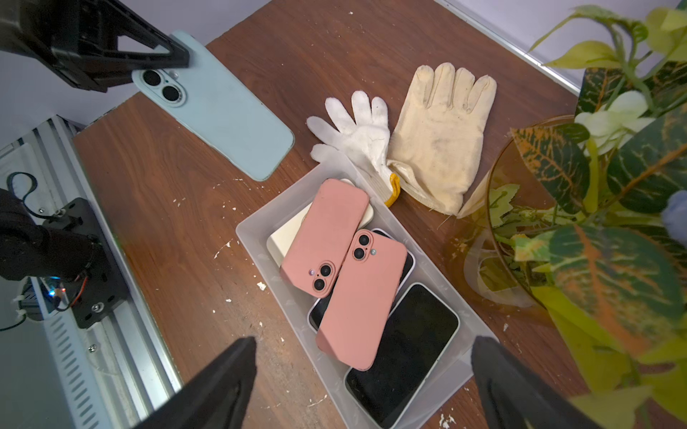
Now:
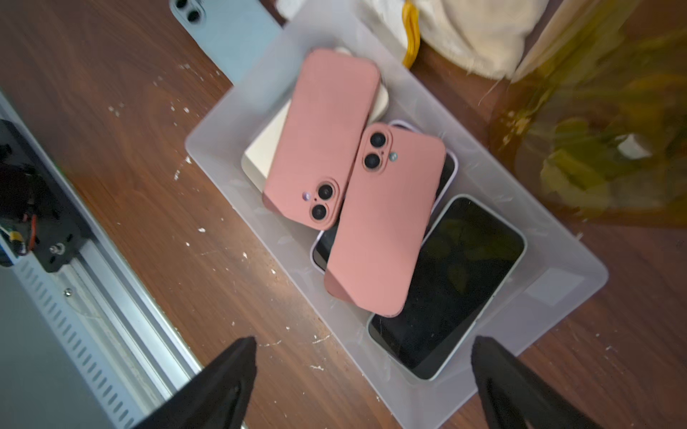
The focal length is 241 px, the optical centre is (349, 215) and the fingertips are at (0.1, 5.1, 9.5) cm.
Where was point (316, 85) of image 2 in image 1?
[327, 199]
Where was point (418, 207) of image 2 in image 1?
[387, 287]
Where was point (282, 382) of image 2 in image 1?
out of view
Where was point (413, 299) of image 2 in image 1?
[381, 358]
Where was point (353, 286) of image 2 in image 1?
[337, 342]
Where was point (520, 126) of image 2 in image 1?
[462, 248]
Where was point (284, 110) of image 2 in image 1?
[304, 212]
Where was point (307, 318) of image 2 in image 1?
[306, 383]
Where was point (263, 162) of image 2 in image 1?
[284, 244]
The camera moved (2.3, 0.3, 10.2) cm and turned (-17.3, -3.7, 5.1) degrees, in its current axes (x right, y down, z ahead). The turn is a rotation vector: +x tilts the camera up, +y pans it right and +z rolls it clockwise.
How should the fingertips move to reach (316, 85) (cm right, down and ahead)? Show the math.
Same point in image 1: (327, 199)
Lens distortion: small, but non-square pixels can throw off triangulation
Depth ≈ 22.5 cm
Right of the camera ≈ -3.1 cm
Down from the camera ≈ -11.3 cm
Offset = (right, down, depth) - fingertips = (-3.1, -11.3, 22.5) - (0.1, 5.1, 9.5) = (-3.2, -16.4, 13.0) cm
Between the fingers? no
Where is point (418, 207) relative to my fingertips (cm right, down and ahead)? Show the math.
Same point in image 1: (387, 287)
Lens distortion: small, but non-square pixels can throw off triangulation
Depth ≈ 20.2 cm
Right of the camera = (x - centre x) × depth / focal length = (418 - 349) × 20.2 / 241 = 5.8 cm
Down from the camera = (y - centre y) × depth / focal length = (207 - 215) × 20.2 / 241 = -0.7 cm
Offset = (right, down, depth) - fingertips = (5.8, -0.7, 20.2) - (0.1, 5.1, 9.5) = (5.7, -5.8, 10.7) cm
Between the fingers? no
